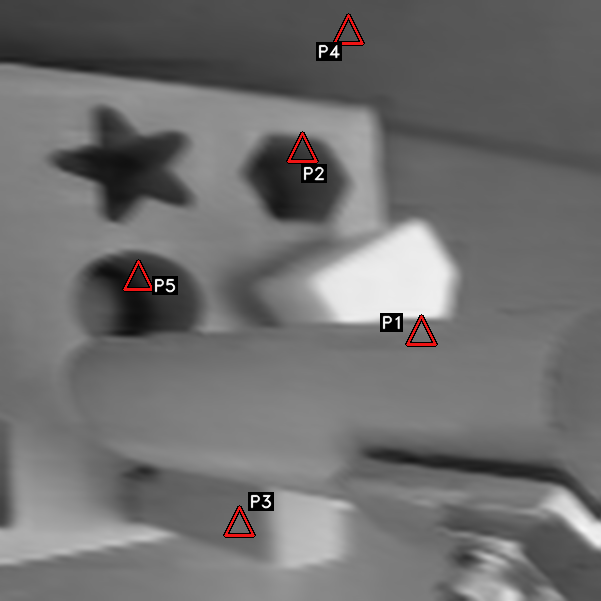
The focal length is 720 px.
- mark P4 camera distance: 17 in
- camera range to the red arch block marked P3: 11 in
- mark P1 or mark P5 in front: mark P1
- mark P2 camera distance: 17 in
